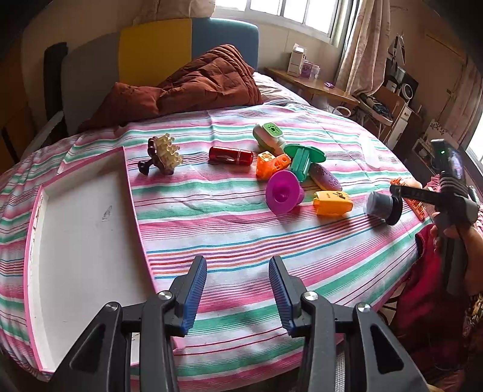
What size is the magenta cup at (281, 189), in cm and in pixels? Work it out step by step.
Actual size ≈ 5.2 cm
Opposite edges: (273, 174), (291, 209)
Size in pixels = sqrt((291 - 273)^2 + (209 - 174)^2) = 39 px
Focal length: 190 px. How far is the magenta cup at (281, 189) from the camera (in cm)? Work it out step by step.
Depth = focal length * actual size / size in pixels = 190 * 5.2 / 39 = 25.3 cm
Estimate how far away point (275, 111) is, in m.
0.477
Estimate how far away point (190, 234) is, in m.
0.207
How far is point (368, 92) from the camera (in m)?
1.144
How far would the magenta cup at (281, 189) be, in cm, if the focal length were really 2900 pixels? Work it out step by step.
Depth = focal length * actual size / size in pixels = 2900 * 5.2 / 39 = 386.7 cm
